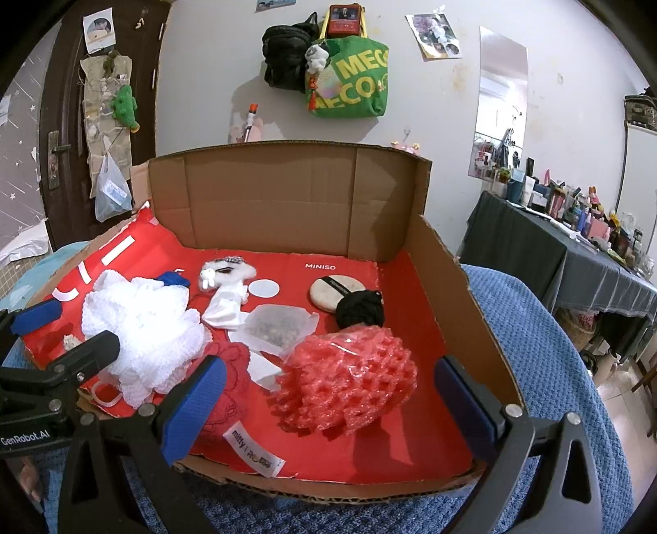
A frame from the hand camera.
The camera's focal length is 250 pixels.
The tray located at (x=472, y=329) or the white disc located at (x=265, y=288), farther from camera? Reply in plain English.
The white disc, it's more distant.
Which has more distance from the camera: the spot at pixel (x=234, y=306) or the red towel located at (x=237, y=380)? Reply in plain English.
Probably the spot at pixel (x=234, y=306).
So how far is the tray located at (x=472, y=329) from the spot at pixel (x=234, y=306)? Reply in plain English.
Just about 171 mm.
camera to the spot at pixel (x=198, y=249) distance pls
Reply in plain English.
317 mm from the camera.
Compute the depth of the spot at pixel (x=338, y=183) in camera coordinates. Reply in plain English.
Roughly 262 mm from the viewpoint.
